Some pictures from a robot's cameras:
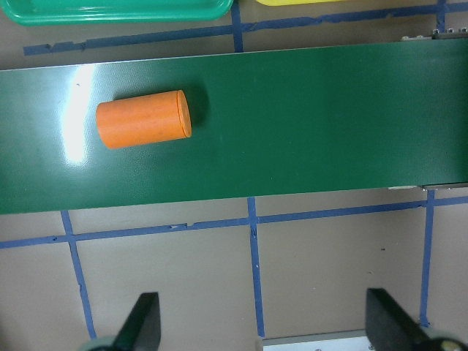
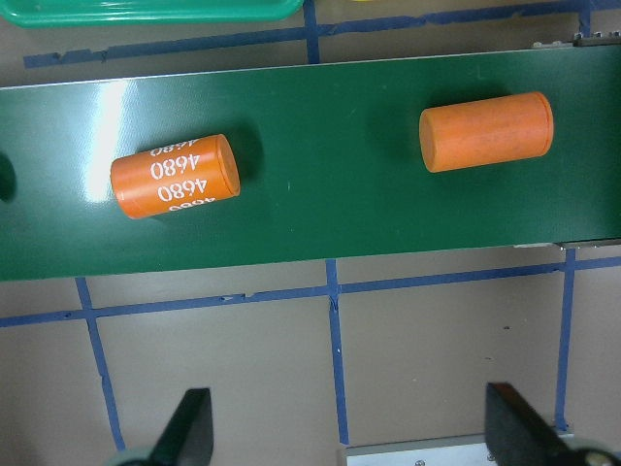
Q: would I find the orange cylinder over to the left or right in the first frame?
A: Left
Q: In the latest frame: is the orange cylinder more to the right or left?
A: Right
